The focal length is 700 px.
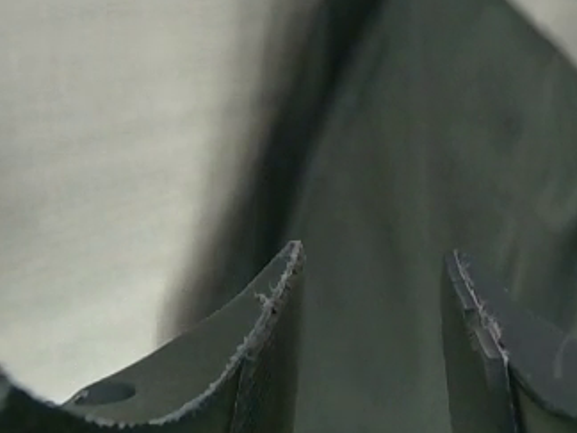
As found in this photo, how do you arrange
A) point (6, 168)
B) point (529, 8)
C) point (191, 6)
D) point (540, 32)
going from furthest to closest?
point (529, 8), point (540, 32), point (191, 6), point (6, 168)

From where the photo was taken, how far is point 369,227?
24.5 cm

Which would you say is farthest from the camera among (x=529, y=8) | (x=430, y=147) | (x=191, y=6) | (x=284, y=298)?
(x=529, y=8)

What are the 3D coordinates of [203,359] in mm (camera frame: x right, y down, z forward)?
(-10, 18, 92)

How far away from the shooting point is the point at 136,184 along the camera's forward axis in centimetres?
22.5

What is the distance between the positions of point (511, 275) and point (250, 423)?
0.786 ft

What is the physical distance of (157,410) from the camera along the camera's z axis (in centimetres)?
7.1

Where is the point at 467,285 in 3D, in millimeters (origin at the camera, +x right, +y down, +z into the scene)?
(30, 12, 117)

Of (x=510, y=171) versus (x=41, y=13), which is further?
(x=510, y=171)

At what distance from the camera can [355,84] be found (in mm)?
232

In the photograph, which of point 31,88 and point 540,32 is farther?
point 540,32

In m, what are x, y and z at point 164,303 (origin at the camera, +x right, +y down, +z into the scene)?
(-0.038, 0.027, 0.230)

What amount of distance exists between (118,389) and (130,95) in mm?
155

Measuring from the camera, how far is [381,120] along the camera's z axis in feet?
0.786

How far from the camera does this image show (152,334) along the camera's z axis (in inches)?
8.99

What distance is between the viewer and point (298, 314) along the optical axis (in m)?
0.129

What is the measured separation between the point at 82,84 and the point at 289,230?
7.7 centimetres

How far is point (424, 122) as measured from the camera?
0.252 m

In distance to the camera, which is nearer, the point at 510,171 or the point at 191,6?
the point at 191,6

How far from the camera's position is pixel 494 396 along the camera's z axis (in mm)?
78

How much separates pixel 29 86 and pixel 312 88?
86 mm

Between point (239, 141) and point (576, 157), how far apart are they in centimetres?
16.7

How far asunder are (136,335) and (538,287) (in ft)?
0.607
